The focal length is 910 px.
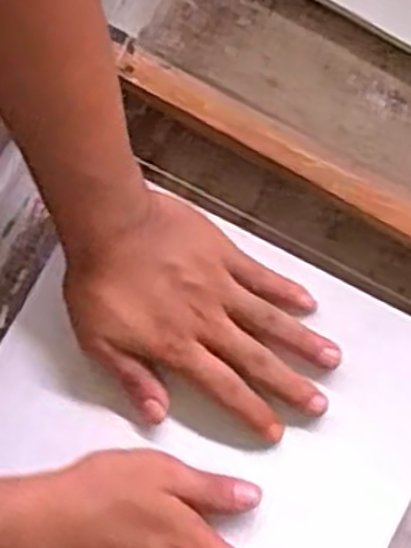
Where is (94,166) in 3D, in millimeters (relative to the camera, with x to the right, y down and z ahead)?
(-60, -59, 496)

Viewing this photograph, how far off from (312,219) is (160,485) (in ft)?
0.621

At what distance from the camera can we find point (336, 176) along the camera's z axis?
560mm

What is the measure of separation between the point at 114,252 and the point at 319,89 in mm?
183

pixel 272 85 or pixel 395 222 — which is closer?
pixel 395 222

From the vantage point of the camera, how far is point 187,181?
595mm

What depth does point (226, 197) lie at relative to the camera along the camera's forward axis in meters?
0.595

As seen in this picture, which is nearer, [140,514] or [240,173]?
[140,514]

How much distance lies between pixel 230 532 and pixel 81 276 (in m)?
0.175

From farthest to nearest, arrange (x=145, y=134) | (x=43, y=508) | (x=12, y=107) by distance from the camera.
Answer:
(x=145, y=134)
(x=43, y=508)
(x=12, y=107)

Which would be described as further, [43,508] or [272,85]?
[272,85]

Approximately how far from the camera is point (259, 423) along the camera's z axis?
0.570 metres

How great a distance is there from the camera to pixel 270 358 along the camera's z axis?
570 mm

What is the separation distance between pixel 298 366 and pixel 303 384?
12 mm

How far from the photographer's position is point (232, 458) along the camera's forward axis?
0.579 meters

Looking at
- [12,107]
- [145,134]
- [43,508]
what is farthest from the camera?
[145,134]

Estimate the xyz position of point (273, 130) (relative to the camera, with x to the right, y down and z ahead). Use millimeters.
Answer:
(43, -90, 563)

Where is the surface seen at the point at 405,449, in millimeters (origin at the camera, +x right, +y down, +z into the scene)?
(127, 110, 582)

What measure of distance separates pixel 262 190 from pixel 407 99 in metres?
0.120

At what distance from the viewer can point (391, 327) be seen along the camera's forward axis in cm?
58.7

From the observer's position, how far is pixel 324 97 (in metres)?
0.609

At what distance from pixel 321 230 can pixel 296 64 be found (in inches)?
4.63

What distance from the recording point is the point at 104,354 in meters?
0.560
